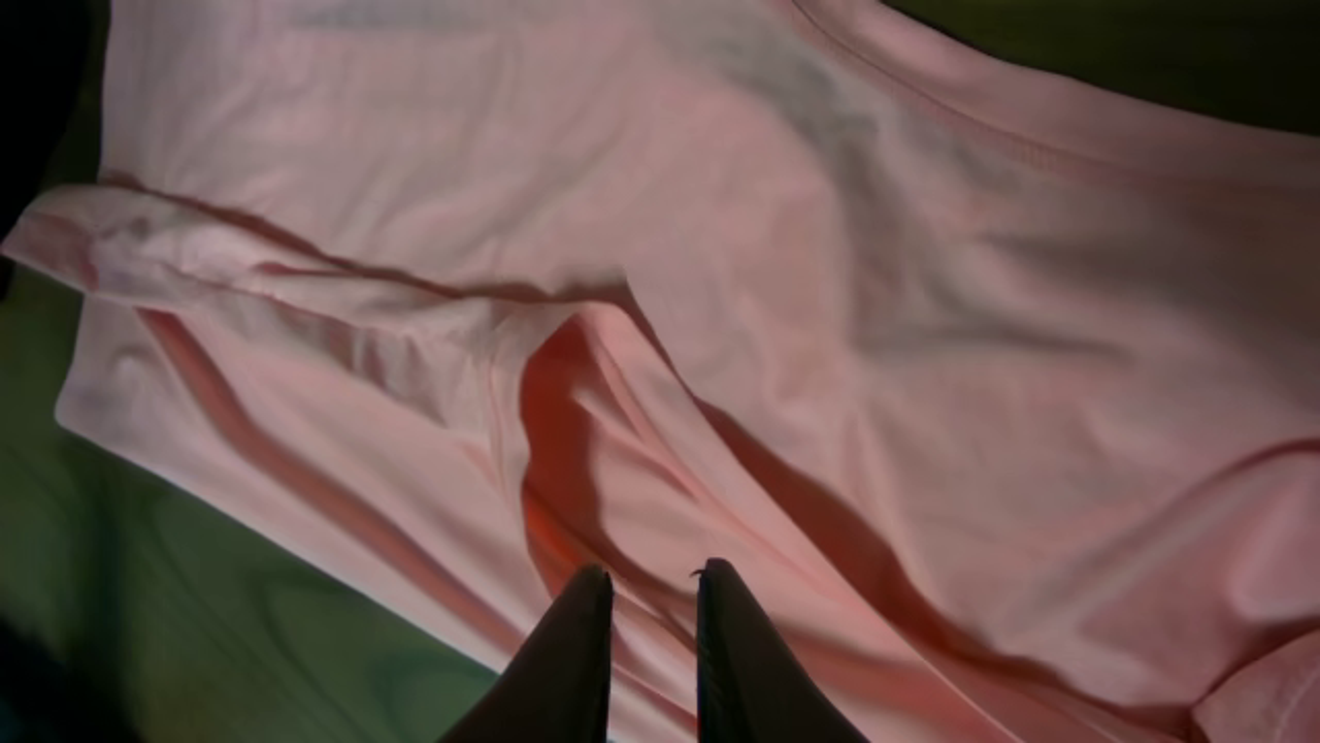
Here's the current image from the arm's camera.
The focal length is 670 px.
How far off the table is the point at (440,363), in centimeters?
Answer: 1.7 cm
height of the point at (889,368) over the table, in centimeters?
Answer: 0.0 cm
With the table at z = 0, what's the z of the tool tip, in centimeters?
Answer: 11.9 cm
